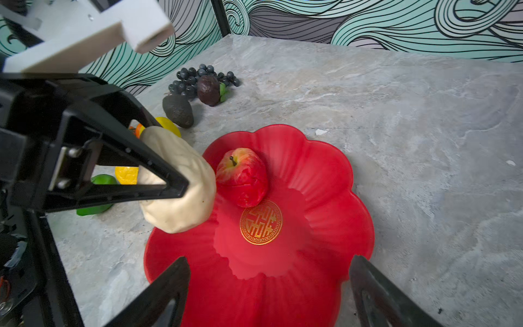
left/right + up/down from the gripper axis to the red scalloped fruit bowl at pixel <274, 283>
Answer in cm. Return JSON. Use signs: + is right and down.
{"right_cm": 0.8, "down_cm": 11.8}
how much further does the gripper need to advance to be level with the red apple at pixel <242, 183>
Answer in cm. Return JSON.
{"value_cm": 12.8}
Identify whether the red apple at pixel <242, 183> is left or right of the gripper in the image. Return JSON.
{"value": "left"}
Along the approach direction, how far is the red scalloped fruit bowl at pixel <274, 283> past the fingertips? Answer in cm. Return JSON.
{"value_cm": 6.3}
